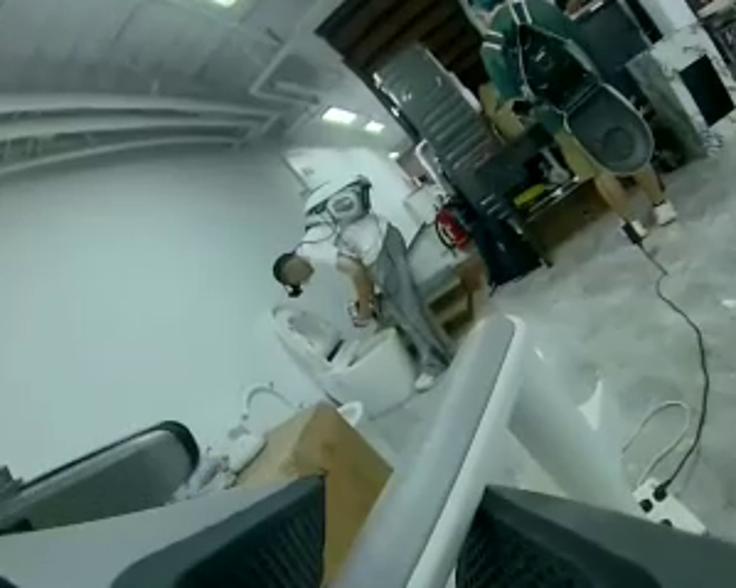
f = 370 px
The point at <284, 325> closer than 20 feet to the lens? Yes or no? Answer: yes
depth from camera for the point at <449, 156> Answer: 9.3 feet
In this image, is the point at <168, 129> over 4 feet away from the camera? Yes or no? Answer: yes
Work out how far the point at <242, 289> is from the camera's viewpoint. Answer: 8.2 feet
